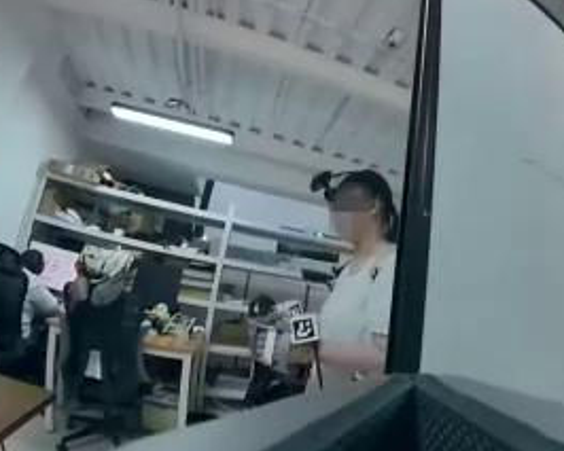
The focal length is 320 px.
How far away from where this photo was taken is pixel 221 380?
392.3 centimetres

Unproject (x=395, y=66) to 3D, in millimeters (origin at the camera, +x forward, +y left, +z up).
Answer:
(2385, -863, 1347)

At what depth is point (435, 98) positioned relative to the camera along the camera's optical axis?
0.257 metres

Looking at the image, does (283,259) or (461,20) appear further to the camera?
(283,259)

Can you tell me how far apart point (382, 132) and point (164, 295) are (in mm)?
2840

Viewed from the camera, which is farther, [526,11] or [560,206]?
[526,11]

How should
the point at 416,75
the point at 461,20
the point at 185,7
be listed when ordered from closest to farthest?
1. the point at 416,75
2. the point at 461,20
3. the point at 185,7

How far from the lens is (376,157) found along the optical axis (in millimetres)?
4148

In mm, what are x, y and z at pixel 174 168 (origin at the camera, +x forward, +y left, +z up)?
(4685, 1509, 773)

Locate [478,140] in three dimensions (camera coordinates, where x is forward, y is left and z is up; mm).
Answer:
(262, -184, 85)

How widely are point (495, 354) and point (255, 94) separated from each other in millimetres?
3543

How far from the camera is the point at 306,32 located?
233.3cm

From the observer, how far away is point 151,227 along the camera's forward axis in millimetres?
4034

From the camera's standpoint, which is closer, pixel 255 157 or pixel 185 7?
pixel 185 7

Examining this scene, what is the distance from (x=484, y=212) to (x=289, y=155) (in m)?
4.202

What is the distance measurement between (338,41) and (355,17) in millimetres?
290

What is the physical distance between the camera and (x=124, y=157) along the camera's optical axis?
4.822m

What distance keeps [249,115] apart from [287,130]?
49.1 cm

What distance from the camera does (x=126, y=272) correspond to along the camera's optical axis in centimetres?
213.4

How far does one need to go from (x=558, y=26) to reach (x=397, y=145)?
342.9 centimetres

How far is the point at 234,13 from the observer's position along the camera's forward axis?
2.350m

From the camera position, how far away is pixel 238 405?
339.6 centimetres

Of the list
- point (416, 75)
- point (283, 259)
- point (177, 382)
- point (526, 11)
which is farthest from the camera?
point (283, 259)
